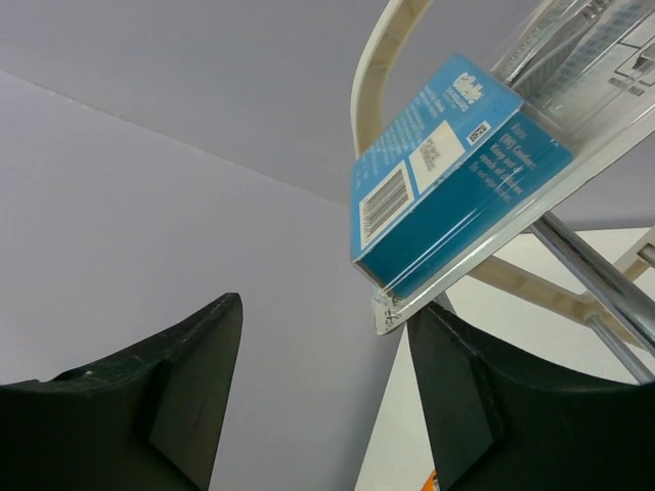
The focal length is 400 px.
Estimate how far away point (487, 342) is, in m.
0.093
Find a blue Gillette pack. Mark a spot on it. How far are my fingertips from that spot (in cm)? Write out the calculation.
Where the fingertips would meet: pixel (317, 294), depth ≈ 14.9 cm
Blue Gillette pack: pixel (463, 155), depth ≈ 10.5 cm
Ahead = object depth - fingertip depth = 10.5 - 14.9 = -4.4 cm
Right of the fingertips ≈ 3.9 cm
Down from the fingertips ≈ -4.2 cm
Straight-line distance = √(ahead² + right² + down²) = √((-4.4)² + 3.9² + (-4.2)²) = 7.2 cm
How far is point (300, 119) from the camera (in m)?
0.538
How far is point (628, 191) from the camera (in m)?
0.423
